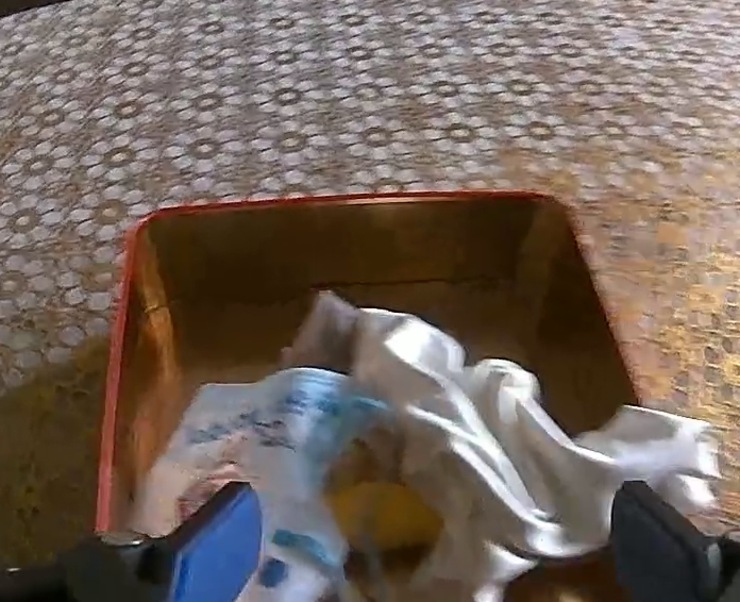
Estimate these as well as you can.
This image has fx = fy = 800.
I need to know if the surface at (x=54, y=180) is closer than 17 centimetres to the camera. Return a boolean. false
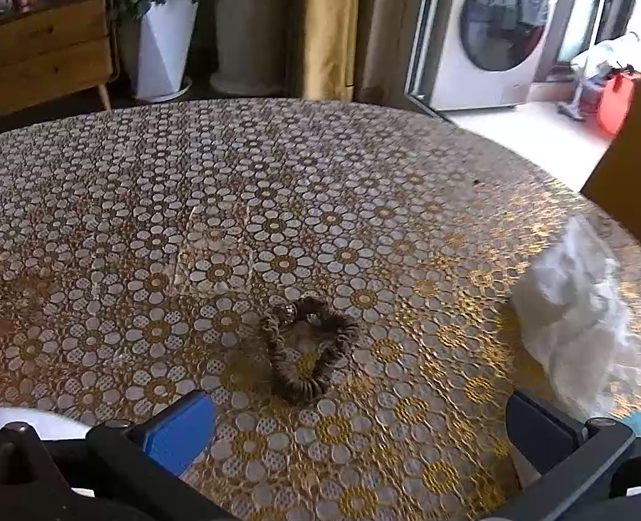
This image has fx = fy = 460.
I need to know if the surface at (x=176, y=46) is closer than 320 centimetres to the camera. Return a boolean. true
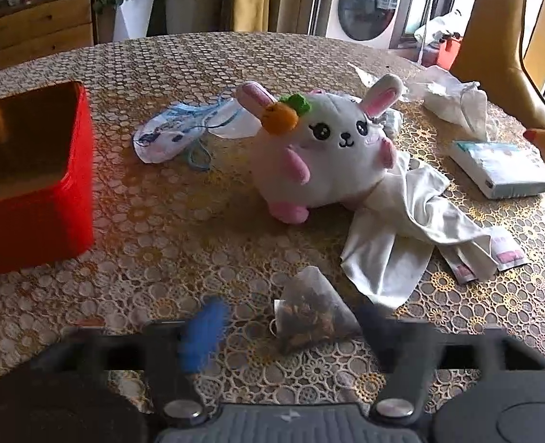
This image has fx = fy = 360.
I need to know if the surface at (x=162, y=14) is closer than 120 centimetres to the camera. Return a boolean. false
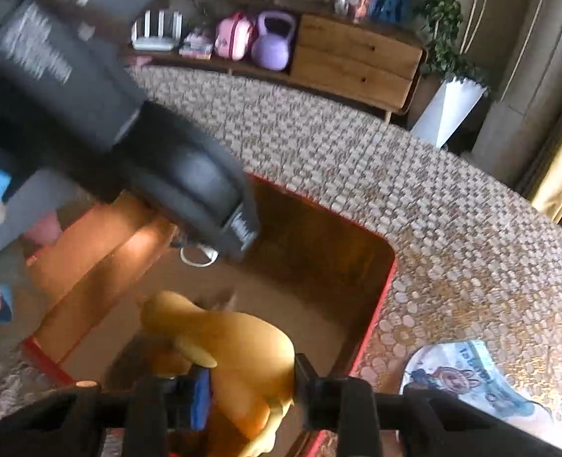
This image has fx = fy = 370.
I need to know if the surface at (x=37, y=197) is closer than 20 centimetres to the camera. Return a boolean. true
